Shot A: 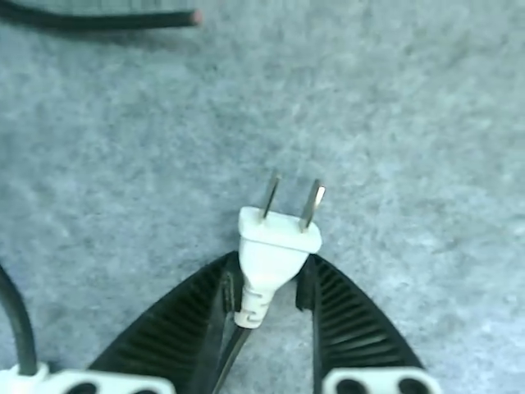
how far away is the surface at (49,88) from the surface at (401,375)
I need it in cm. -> 12.0 cm
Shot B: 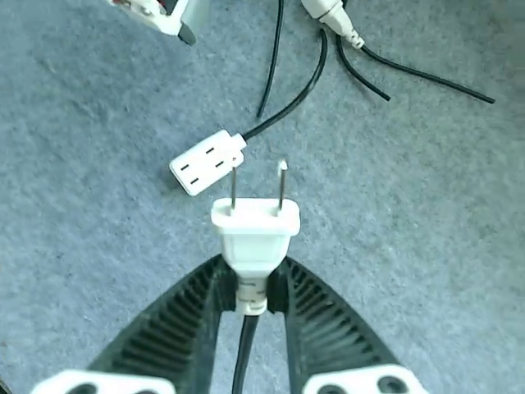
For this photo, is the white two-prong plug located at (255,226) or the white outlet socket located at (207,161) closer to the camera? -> the white two-prong plug
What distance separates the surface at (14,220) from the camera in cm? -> 26.4 cm
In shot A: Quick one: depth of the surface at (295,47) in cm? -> 10.5 cm
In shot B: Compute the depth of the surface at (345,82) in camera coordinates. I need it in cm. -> 30.1 cm
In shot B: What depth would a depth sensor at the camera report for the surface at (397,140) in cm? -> 30.9 cm
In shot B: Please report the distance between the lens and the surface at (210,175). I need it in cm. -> 26.8 cm
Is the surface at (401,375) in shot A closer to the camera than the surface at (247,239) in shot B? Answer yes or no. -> yes
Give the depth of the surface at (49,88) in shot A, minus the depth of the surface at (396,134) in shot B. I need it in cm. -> -20.0 cm
